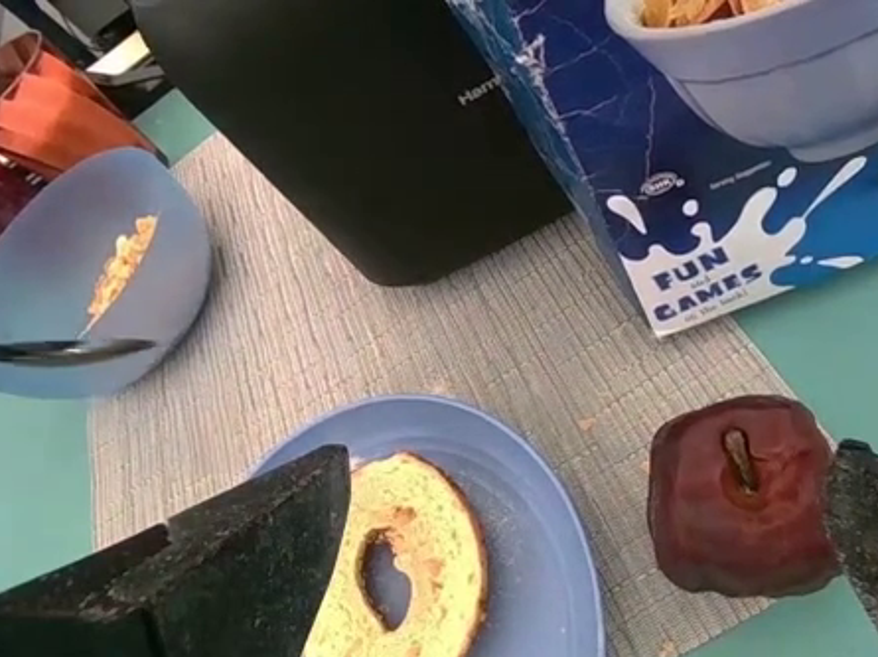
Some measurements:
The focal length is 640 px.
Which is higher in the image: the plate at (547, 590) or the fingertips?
The fingertips.
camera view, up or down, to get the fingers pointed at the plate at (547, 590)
Down.
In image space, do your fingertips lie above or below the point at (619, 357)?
Below.
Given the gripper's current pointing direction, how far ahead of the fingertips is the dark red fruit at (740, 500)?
Roughly 5.2 cm.
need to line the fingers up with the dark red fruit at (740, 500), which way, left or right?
Right.
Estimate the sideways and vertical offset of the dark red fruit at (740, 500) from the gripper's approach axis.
Right: 5.0 cm, down: 4.1 cm.
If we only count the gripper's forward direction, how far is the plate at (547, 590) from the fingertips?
Roughly 9.6 cm.
